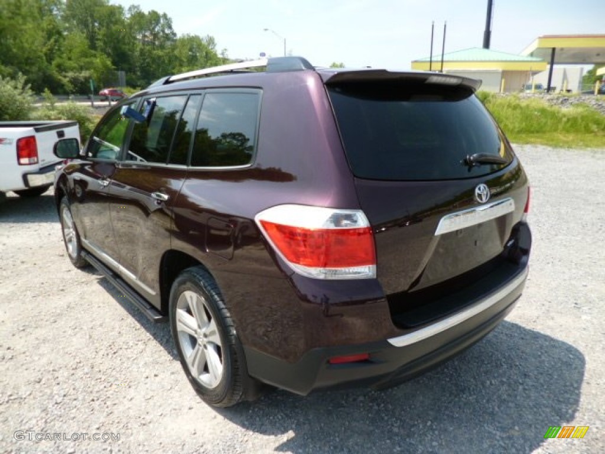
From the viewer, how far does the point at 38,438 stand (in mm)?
2381

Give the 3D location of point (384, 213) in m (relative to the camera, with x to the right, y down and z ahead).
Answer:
(0.35, -0.06, 1.88)

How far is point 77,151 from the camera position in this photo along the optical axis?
13.9 ft

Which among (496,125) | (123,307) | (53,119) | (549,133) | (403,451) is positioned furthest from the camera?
(549,133)

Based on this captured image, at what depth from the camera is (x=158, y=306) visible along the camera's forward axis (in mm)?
2947

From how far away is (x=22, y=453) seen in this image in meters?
2.28

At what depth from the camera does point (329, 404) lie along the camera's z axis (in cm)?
261

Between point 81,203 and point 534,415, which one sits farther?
point 81,203

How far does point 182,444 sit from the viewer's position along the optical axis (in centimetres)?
231

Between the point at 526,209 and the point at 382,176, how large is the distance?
1.47m

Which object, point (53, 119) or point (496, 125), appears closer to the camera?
point (496, 125)

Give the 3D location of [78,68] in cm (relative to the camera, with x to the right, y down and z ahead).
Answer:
(-3237, -2288, 6350)

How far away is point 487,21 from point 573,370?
5892 cm

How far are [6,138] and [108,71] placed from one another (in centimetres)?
7376

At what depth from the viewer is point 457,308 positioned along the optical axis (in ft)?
7.04

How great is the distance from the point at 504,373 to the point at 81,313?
3360mm

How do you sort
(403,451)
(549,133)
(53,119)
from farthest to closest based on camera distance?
(549,133) > (53,119) > (403,451)

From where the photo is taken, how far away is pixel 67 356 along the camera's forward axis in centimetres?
314

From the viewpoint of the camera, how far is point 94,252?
4047 millimetres

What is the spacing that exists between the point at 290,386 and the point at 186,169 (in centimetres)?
137

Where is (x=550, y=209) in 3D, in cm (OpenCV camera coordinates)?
(401, -28, 710)

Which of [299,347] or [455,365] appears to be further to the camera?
[455,365]

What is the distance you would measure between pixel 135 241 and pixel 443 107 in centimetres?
220
